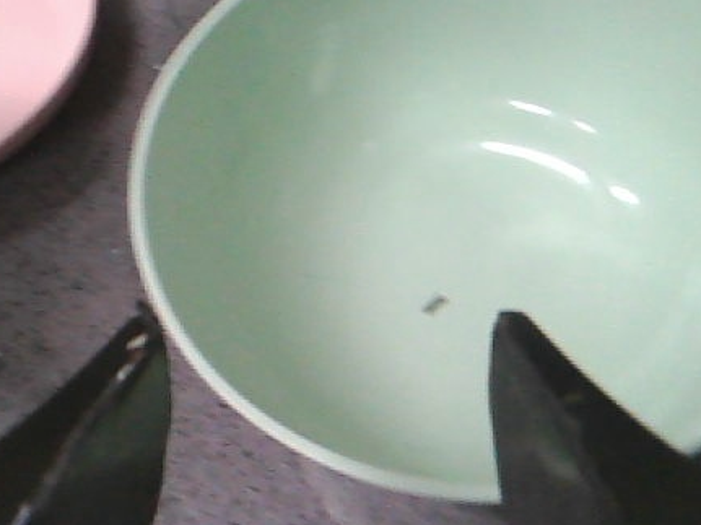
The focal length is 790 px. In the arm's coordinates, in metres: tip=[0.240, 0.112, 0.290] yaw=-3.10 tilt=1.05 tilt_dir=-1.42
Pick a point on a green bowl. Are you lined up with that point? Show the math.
Green bowl: pixel (456, 116)
Where the gripper would land, going straight down: (402, 508)
Error right in the picture ≈ 0.028 m
Error up in the picture ≈ 0.164 m
Picture right, in the arm's axes = (cos(yaw), sin(yaw)) = (cos(-3.10), sin(-3.10)) = (-0.999, -0.042)
Picture up, in the arm's axes = (-sin(yaw), cos(yaw)) = (0.042, -0.999)
Move = error right × picture right + error up × picture up = 0.028 × (-0.999, -0.042) + 0.164 × (0.042, -0.999) = (-0.021, -0.165) m
Target = tip + move = (0.240, 0.112) + (-0.021, -0.165) = (0.219, -0.053) m
Length of the move = √((-0.021)² + (-0.165)²) = 0.166 m
Lined up (within 0.02 m)? 0.166 ≥ 0.02, so no
